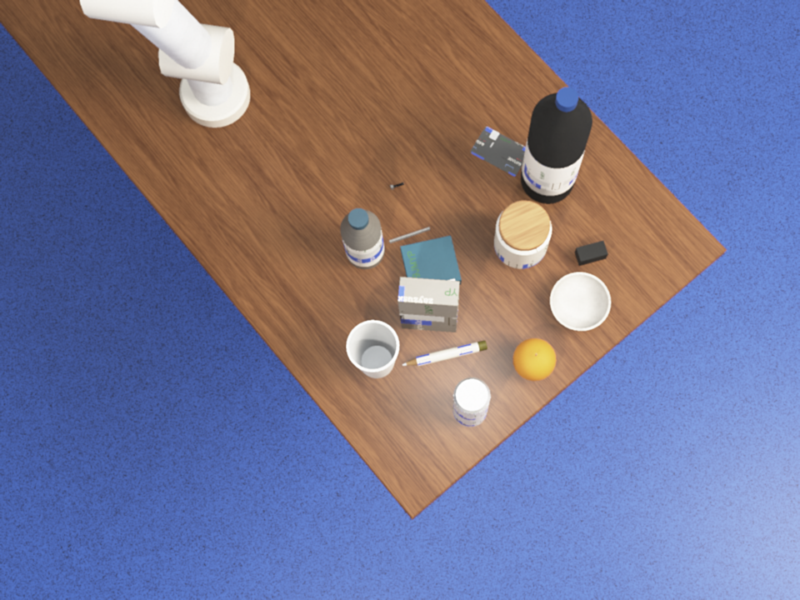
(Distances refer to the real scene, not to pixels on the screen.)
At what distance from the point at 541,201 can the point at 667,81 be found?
1031 millimetres

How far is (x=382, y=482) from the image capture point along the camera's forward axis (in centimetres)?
176.8

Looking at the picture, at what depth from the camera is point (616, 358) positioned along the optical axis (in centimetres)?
257.3

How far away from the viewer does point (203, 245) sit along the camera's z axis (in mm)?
1877

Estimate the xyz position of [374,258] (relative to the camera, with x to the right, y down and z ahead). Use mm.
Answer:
(-40, -65, 1817)

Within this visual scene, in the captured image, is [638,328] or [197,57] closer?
[197,57]

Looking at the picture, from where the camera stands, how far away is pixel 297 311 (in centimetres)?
184.3

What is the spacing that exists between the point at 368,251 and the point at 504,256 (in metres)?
0.217

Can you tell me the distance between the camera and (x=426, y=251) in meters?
1.834

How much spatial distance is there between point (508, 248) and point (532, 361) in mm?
176

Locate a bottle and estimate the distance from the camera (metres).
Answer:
[555, 146], 1.648 metres

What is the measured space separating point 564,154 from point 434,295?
0.911ft

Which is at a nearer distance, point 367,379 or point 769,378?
point 367,379

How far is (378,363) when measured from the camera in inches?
71.32

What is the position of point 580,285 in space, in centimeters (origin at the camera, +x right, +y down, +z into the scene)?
(28.6, -2.3, 182.9)

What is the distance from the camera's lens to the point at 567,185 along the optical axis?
5.940ft

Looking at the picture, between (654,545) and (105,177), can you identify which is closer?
(654,545)

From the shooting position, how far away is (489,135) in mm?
1908
